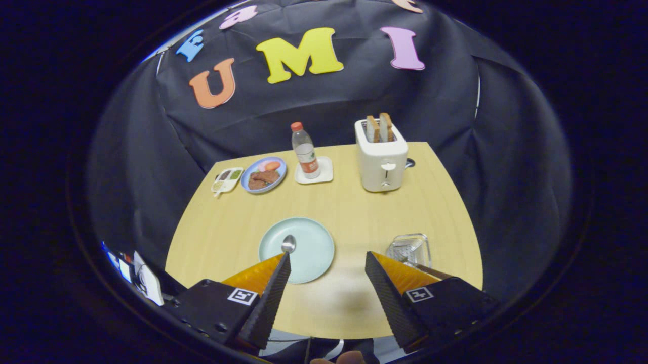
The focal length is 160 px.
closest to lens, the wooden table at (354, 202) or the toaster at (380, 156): The toaster
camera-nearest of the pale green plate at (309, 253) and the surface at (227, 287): The surface at (227, 287)
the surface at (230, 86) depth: 0.532 m
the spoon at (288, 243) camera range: 0.387 m
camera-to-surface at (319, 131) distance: 0.747 m
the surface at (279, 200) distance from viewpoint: 0.519 m
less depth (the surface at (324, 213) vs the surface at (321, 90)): The surface at (324, 213)
